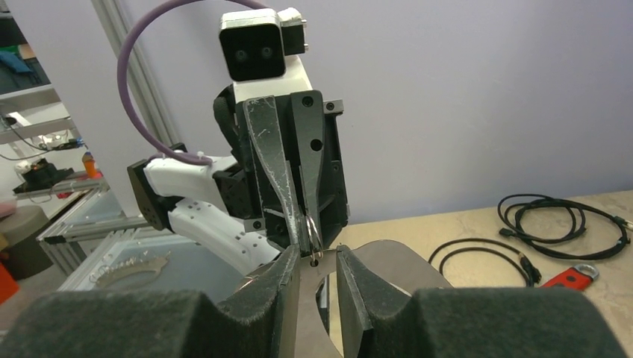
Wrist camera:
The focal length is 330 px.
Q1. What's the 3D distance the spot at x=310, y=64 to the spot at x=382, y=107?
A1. 0.166m

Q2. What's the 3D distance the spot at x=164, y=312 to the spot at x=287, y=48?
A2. 0.232m

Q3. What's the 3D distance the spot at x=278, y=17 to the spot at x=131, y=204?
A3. 0.869m

